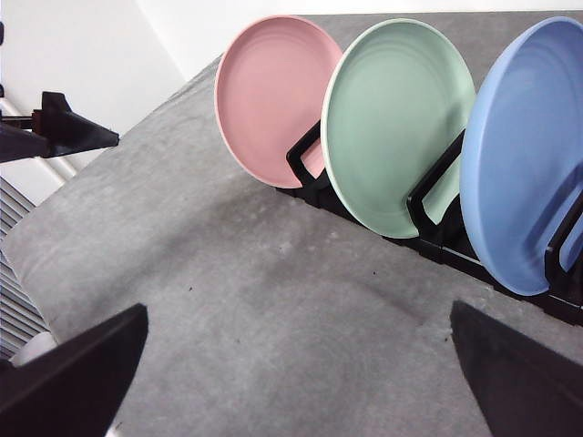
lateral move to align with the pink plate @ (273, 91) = 1.2 inches to the left
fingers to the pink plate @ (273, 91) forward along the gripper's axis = 16.9 inches
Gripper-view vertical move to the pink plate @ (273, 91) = Up
